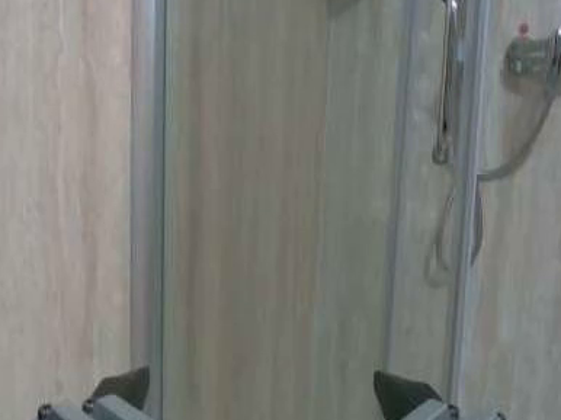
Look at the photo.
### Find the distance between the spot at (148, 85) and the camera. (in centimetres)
69 cm

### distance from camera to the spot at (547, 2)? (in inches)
46 in

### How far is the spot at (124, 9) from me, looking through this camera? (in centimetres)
68 cm

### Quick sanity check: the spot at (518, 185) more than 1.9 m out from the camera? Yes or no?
no

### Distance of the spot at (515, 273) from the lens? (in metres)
1.24 m

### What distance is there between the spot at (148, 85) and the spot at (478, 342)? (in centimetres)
97 cm

